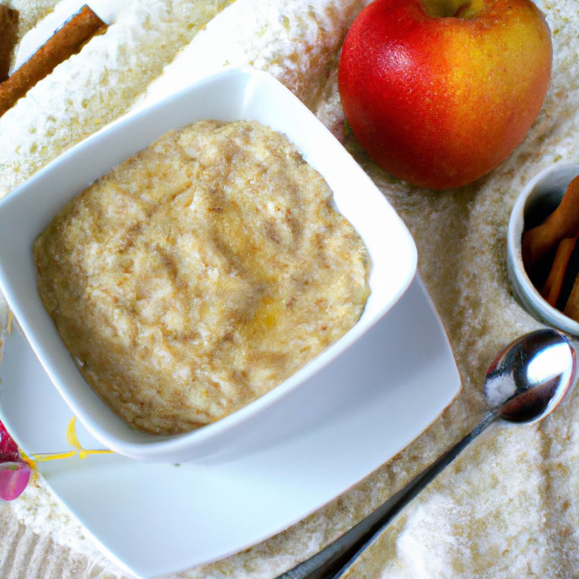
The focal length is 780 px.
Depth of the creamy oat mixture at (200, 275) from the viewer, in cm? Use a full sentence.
In this image, the depth of the creamy oat mixture at (200, 275) is roughly 27.5cm.

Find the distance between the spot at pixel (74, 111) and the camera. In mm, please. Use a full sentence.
The distance between the lens and the spot at pixel (74, 111) is 344mm.

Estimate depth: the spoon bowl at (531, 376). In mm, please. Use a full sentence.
Seen from the camera, the spoon bowl at (531, 376) lies at a depth of 315mm.

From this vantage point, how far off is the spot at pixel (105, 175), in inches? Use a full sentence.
In camera coordinates, the spot at pixel (105, 175) has a depth of 11.4in.

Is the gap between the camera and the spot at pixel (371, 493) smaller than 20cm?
No.

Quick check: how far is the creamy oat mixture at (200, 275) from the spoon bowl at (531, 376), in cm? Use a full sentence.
Taking depth into account, the creamy oat mixture at (200, 275) and the spoon bowl at (531, 376) are 14.1cm apart.

